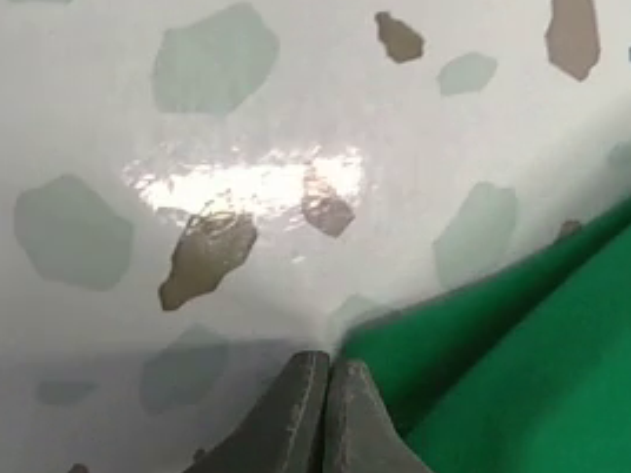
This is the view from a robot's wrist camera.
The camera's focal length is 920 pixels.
Distance from pixel <74, 175> to pixel <5, 45>?
A. 37 millimetres
B. 19 millimetres
Answer: B.
Tell me how far it is between pixel <429, 328> and pixel <361, 382>.
A. 34 millimetres
B. 19 millimetres
Answer: A.
So how far away from us is pixel <5, 45> in this picture?
A. 118 millimetres
B. 55 millimetres
C. 26 millimetres
Answer: A.
What's the length of the vector from pixel <319, 187> to pixel <128, 208>?
A. 16 millimetres
B. 30 millimetres
Answer: B.
Report the depth value at pixel <361, 382>.
A. 69 millimetres
B. 129 millimetres
C. 240 millimetres
D. 37 millimetres
Answer: B.
Can you tell if pixel <429, 328> is more than 88 millimetres away from the camera?
A. No
B. Yes
Answer: B.
Work out how far pixel <319, 187> is from the camera's viewpoint.
A. 144 millimetres
B. 260 millimetres
Answer: A.
